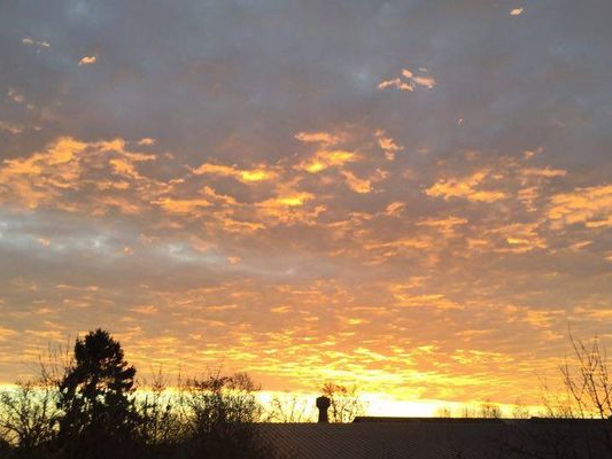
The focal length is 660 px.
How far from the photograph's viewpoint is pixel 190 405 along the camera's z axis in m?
44.7

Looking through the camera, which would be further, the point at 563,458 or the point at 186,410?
the point at 186,410

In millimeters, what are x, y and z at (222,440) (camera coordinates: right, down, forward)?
(-3726, 9379, 29550)

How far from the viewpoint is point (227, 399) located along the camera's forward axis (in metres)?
45.1

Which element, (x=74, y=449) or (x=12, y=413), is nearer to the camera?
(x=74, y=449)

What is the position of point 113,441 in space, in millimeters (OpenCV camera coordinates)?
(-7804, 8581, 26933)

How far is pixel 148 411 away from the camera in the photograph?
35.7m

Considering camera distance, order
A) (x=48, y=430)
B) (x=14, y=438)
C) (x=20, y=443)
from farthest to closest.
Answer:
(x=14, y=438) → (x=20, y=443) → (x=48, y=430)

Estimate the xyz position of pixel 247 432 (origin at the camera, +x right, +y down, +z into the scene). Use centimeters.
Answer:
(-280, 970, 3178)

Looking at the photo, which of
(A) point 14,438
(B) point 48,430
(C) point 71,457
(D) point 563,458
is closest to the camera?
(D) point 563,458

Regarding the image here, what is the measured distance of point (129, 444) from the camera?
26.8m

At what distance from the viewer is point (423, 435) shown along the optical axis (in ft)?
135

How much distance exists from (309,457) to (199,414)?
6.56 metres

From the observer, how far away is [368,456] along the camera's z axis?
37.7m

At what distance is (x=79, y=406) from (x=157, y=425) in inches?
171

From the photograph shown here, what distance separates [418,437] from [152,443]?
18.6m

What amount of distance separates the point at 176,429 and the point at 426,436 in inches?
599

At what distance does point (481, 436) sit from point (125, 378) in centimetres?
3456

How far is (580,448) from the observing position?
3340cm

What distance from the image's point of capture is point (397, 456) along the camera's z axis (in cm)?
3757

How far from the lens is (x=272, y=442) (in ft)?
122

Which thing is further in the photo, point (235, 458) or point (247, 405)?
point (247, 405)

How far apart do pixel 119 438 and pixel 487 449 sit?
2038 cm
